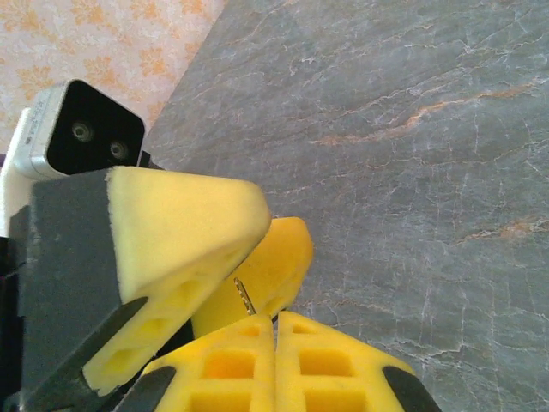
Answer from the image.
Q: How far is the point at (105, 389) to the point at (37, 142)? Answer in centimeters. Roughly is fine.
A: 10 cm
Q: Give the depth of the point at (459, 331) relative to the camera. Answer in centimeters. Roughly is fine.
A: 19 cm
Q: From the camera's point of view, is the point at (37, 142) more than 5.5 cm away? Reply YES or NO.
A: YES
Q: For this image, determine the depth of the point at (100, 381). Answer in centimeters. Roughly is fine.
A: 8 cm
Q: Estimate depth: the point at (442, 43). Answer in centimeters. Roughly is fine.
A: 28 cm
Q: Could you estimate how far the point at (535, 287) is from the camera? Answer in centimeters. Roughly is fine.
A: 18 cm
